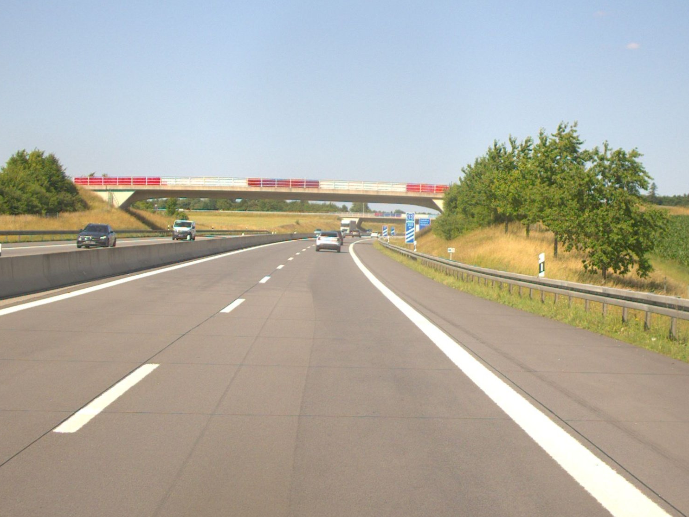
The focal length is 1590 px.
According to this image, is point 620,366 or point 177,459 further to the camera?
point 620,366

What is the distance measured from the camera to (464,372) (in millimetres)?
17616

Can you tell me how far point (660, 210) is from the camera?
7516 centimetres

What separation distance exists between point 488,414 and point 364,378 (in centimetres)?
318

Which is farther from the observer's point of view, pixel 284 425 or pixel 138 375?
pixel 138 375

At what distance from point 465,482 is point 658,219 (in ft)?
221

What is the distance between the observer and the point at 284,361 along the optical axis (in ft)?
60.7

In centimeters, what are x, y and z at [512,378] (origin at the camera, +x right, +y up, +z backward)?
(178, -127, -1685)

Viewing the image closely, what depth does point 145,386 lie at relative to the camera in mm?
15100

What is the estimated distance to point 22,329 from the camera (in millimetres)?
22509

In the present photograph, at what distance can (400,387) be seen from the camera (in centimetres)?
1585

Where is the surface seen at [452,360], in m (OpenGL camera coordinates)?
(1.30, -1.23, -19.24)

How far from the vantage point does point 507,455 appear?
1103 centimetres

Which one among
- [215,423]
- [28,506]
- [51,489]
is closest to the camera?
[28,506]

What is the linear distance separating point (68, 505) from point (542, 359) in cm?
1179

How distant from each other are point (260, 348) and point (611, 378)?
4897mm

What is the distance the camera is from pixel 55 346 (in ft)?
64.6

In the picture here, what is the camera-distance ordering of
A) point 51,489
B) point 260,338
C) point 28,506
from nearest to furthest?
1. point 28,506
2. point 51,489
3. point 260,338

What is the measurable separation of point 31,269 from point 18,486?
1017 inches

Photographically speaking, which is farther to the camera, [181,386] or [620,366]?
[620,366]

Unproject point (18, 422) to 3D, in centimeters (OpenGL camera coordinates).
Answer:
(-251, -126, -1228)

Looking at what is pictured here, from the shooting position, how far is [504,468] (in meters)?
10.4

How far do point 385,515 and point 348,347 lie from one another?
39.4 feet
